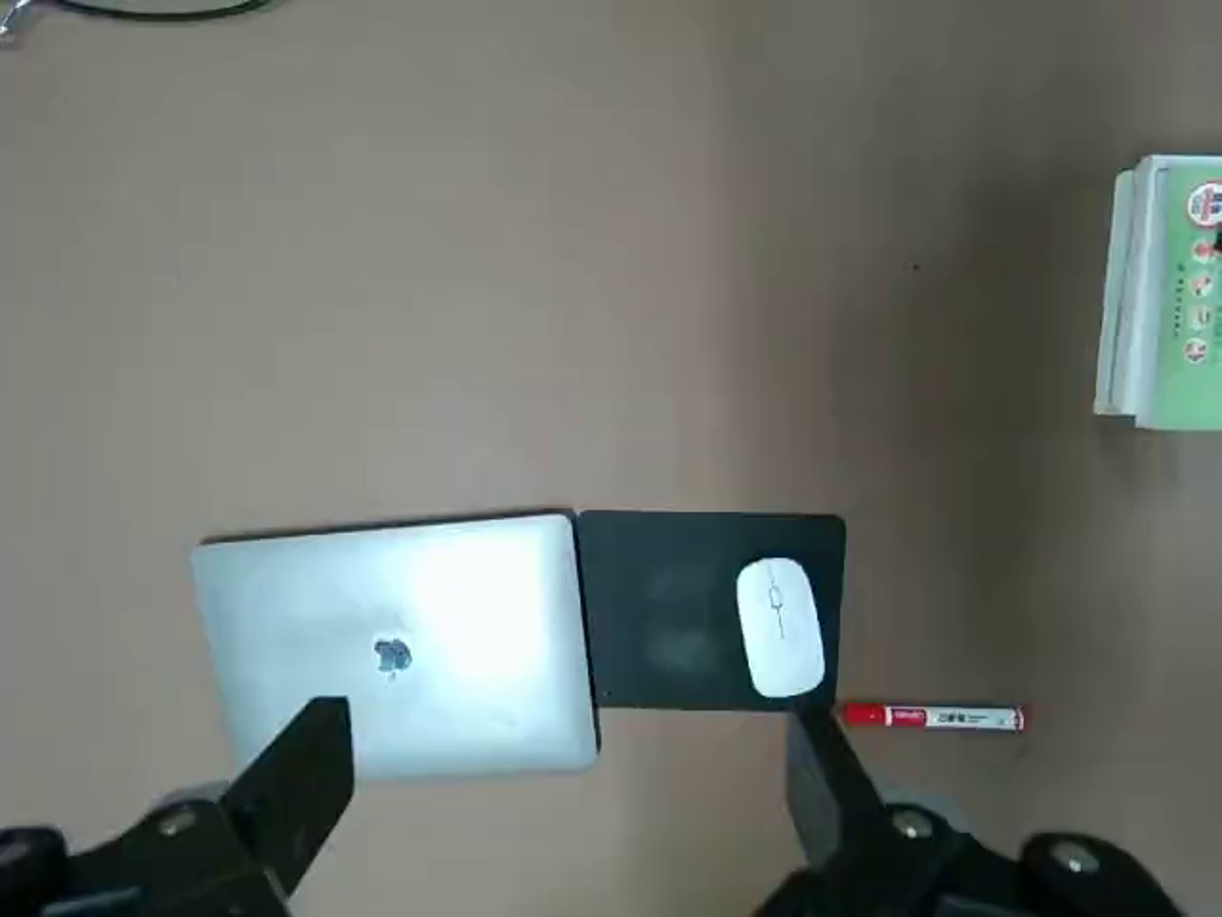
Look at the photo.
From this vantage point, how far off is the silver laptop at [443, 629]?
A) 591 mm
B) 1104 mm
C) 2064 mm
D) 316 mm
A
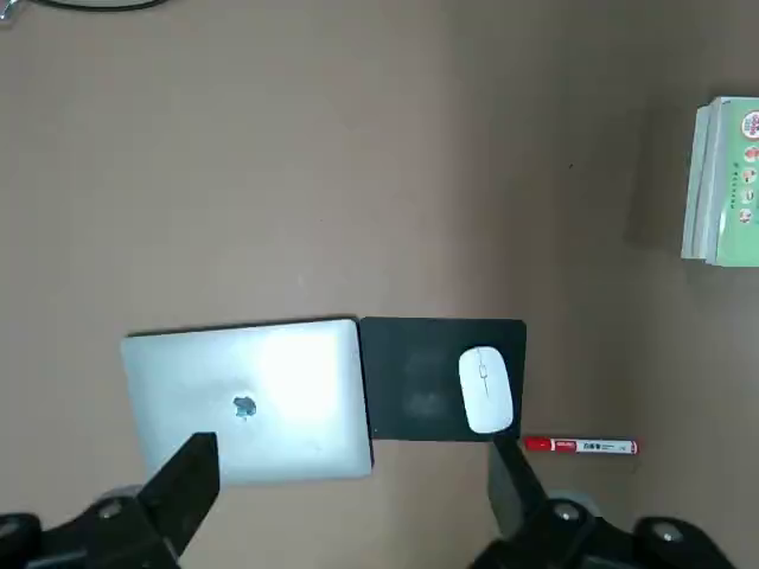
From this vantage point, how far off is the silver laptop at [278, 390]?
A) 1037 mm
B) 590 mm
B
